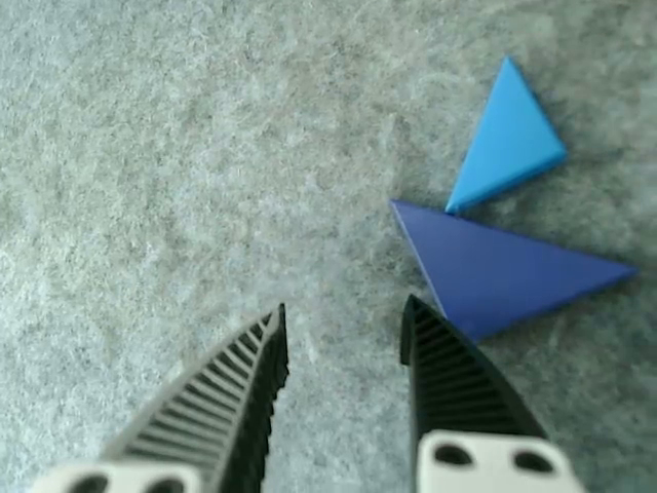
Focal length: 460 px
- the spot at pixel x=220, y=126 vs the spot at pixel x=391, y=213 depth delta (inches): 1.5
- camera range to the spot at pixel x=325, y=275 (inches): 6.3
- the spot at pixel x=333, y=133 to the spot at pixel x=651, y=155 dist (inches): 3.8
